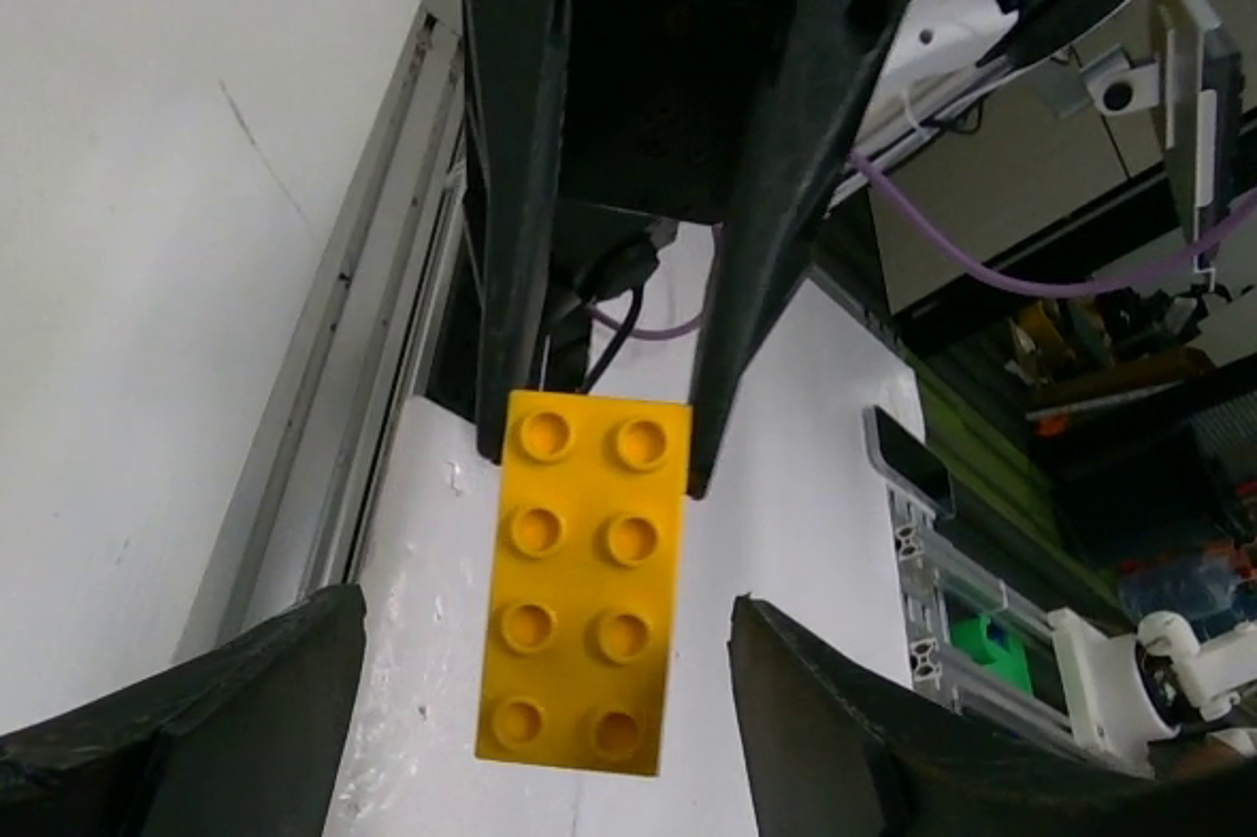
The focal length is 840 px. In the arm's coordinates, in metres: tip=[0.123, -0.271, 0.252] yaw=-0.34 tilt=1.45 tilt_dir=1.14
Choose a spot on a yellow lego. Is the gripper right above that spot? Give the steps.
Yellow lego: at (597, 467)
Going straight down, the gripper lands at: (541, 612)
Offset right in the image ≈ -0.004 m
Offset up in the image ≈ 0.018 m
Image right, in the arm's axes = (cos(yaw), sin(yaw)) = (cos(-0.34), sin(-0.34)) = (0.943, -0.333)
Image up, in the arm's axes = (-sin(yaw), cos(yaw)) = (0.333, 0.943)
Move = offset right × image right + offset up × image up = -0.004 × (0.943, -0.333) + 0.018 × (0.333, 0.943) = (0.002, 0.018) m
New position = tip + move = (0.123, -0.271) + (0.002, 0.018) = (0.125, -0.253) m
Length of the move = √(0.002² + 0.018²) = 0.018 m
Lined up (within 0.02 m)? 0.018 < 0.02, so yes
